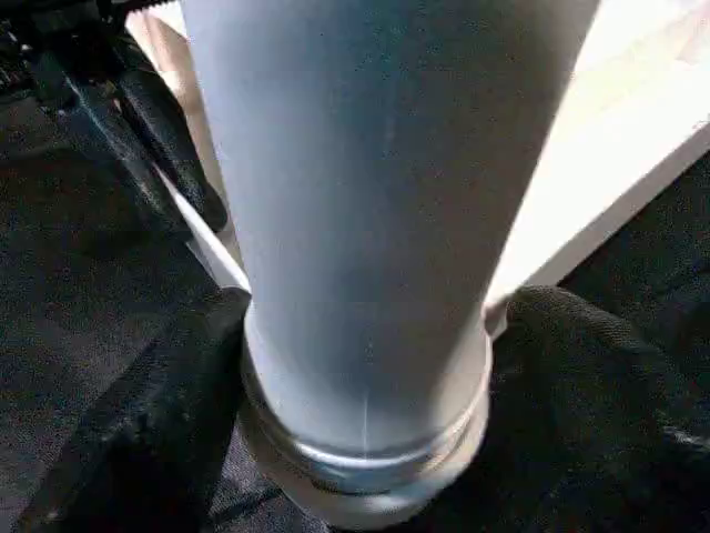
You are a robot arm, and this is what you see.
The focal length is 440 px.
Need depth of the spot at (39, 39) from the camera. In inches, please. Reply in plain English. 5.4 in or so.
Need depth of the spot at (103, 120) from the camera. In inches, please. Reply in plain English. 5.6 in or so.
Need depth of the corner socket at (366, 472) from the camera. In inches, please. Reply in plain English. 3.3 in or so.
Need depth of the spot at (639, 513) from the camera. In inches, please. Reply in plain English. 2.4 in or so.
Need depth of the spot at (150, 100) from the camera. In inches, please. Reply in plain English. 6.1 in or so.
Need depth of the spot at (235, 314) from the camera. In inches, please. Reply in plain English. 3.5 in or so.
Compute the norm of the vector from the corner socket at (366, 472) to the spot at (39, 39). In inches, please. Reply in plain English. ~6.4 in
Need depth of the spot at (589, 263) from the camera. In inches, please. Reply in plain English. Roughly 6.7 in.
